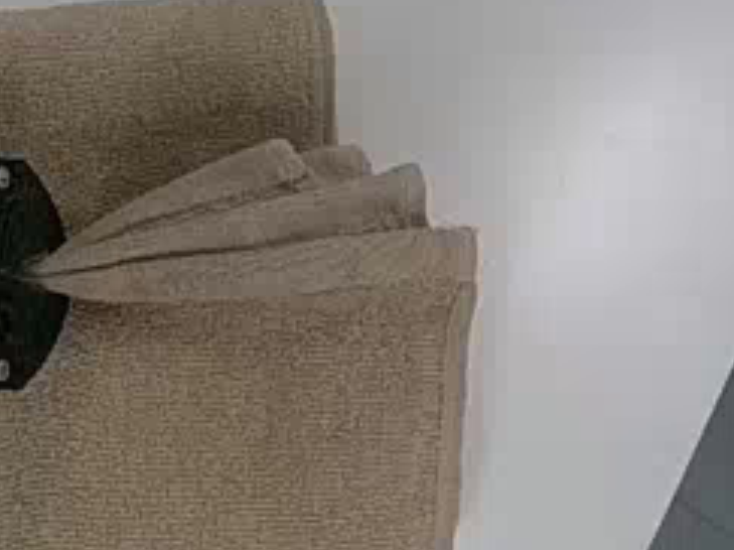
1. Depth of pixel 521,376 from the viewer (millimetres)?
304 millimetres
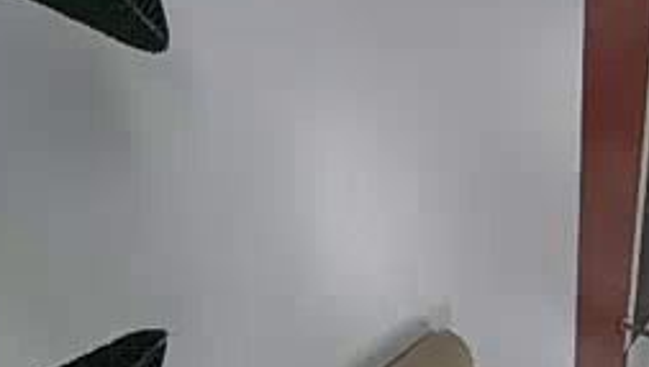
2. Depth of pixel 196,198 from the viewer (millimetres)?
268 millimetres
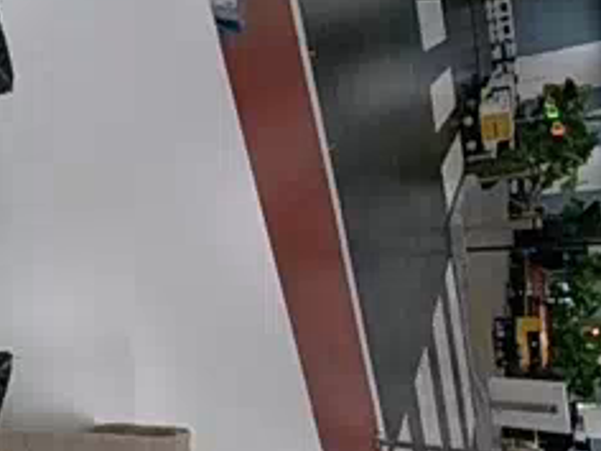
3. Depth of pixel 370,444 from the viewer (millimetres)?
3322 millimetres
